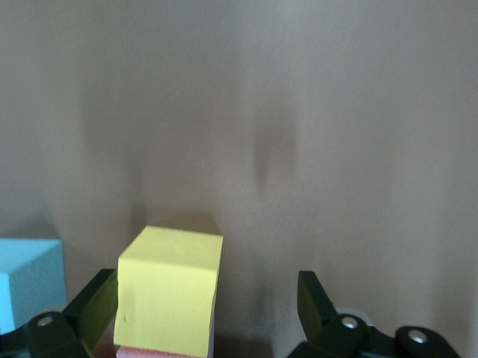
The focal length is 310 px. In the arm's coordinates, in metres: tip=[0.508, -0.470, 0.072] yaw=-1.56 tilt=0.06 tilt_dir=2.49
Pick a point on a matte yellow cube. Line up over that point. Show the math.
Matte yellow cube: at (169, 268)
Going straight down, the gripper lands at: (210, 275)
Error right in the image: about -0.024 m
Error up in the image: about 0.005 m
Image right, in the arm's axes = (cos(yaw), sin(yaw)) = (cos(-1.56), sin(-1.56)) = (0.011, -1.000)
Image up, in the arm's axes = (-sin(yaw), cos(yaw)) = (1.000, 0.011)
Move = error right * image right + error up * image up = -0.024 * (0.011, -1.000) + 0.005 * (1.000, 0.011) = (0.005, 0.024) m
New position = tip + move = (0.508, -0.470) + (0.005, 0.024) = (0.513, -0.446) m
Length of the move = sqrt(0.005^2 + 0.024^2) = 0.025 m
Lined up before the move (within 0.02 m)? 0.025 >= 0.02, so no
